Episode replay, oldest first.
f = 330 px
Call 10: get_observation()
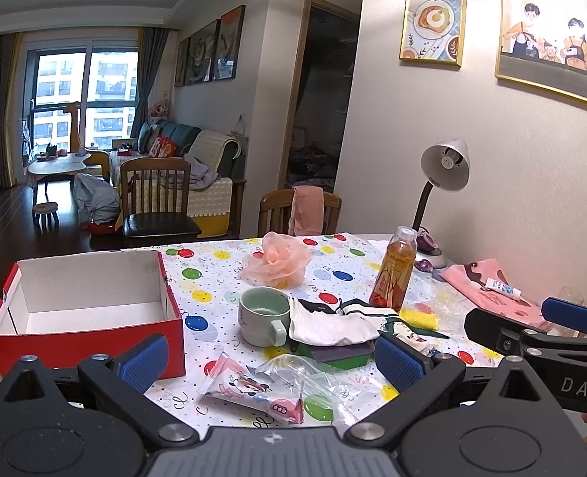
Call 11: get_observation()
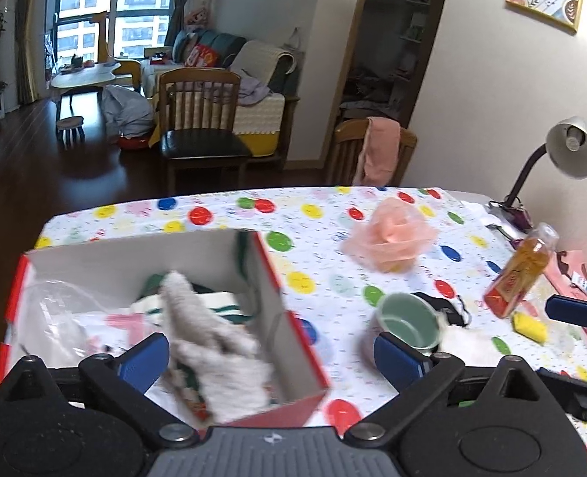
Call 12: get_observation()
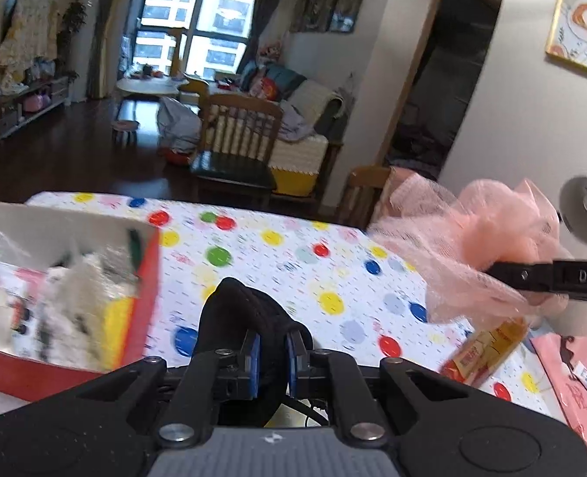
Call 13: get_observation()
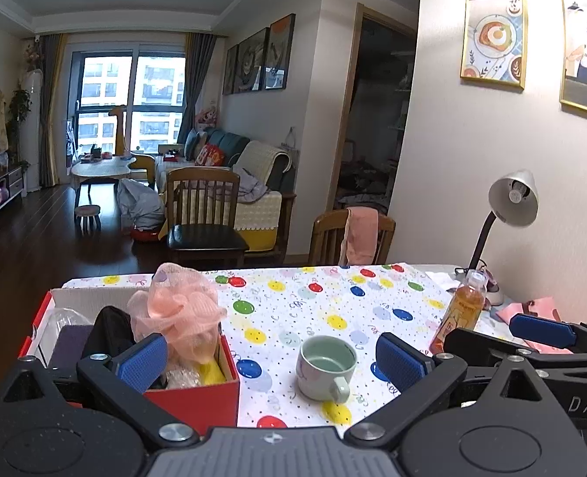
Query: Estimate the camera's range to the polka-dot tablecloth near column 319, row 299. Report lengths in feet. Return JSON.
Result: {"result_ft": 2.4}
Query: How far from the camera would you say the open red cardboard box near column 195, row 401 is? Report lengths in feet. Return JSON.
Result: {"result_ft": 1.0}
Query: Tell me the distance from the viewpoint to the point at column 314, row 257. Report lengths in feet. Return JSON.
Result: {"result_ft": 4.3}
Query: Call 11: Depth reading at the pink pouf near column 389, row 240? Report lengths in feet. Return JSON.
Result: {"result_ft": 1.7}
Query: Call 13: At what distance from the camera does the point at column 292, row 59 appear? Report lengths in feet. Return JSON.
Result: {"result_ft": 7.6}
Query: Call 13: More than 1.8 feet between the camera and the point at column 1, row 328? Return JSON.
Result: {"result": true}
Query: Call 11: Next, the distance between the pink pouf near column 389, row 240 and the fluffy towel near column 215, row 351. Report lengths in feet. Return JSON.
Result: {"result_ft": 1.1}
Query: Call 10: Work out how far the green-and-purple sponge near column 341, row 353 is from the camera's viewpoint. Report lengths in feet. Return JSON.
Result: {"result_ft": 1.6}
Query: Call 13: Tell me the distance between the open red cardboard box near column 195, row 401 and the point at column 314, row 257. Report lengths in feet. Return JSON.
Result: {"result_ft": 3.4}
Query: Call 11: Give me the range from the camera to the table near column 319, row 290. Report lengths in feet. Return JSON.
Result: {"result_ft": 1.5}
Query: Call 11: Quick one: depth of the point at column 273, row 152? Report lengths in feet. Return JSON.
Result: {"result_ft": 6.8}
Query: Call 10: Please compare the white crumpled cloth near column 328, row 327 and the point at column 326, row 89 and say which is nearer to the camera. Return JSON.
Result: {"result": "white crumpled cloth near column 328, row 327"}
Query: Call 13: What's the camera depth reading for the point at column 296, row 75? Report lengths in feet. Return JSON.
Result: {"result_ft": 7.4}
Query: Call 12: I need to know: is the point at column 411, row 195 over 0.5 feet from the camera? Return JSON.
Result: {"result": true}
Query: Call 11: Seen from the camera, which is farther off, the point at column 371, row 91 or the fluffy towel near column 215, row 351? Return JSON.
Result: {"result": "point at column 371, row 91"}
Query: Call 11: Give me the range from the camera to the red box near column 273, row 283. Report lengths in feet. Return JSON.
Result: {"result_ft": 1.1}
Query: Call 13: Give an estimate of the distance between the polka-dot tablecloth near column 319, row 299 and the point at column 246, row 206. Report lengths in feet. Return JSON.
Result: {"result_ft": 4.7}
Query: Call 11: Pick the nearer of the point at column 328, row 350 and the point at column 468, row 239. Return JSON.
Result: {"result": "point at column 328, row 350"}
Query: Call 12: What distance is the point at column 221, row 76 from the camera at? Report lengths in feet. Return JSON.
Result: {"result_ft": 13.3}
